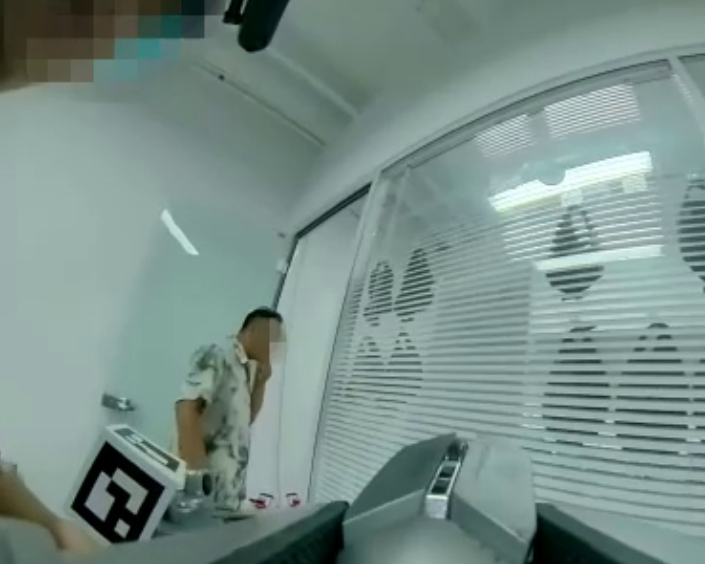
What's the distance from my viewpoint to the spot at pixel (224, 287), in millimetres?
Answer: 1750
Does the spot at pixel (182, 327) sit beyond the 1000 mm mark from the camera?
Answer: Yes.
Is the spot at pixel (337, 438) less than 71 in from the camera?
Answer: Yes.
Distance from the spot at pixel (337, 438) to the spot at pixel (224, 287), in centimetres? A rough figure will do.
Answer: 119
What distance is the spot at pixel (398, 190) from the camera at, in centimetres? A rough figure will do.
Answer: 123
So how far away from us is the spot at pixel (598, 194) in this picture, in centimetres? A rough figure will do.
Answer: 53
